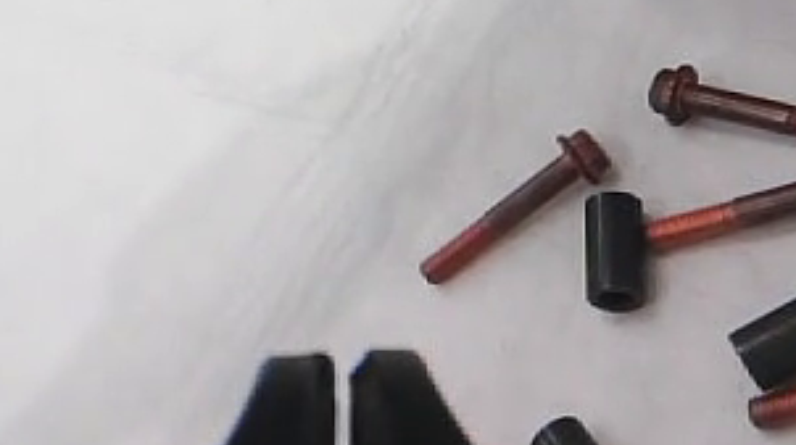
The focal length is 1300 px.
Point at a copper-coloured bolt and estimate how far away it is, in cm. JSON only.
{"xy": [678, 96], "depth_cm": 40.8}
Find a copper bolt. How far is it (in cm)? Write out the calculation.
Position in the image: (581, 161)
Opposite edges: (423, 261), (600, 146)
Size in the image = √((600 − 423)² + (261 − 146)²) = 211 px
Physical size ≈ 7.1 cm
Distance from the camera = focal length × physical size / size in the image = 1300 × 7.1 / 211 = 43.7 cm
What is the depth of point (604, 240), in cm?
39.2
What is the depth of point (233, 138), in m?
0.526
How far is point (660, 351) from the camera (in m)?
0.383
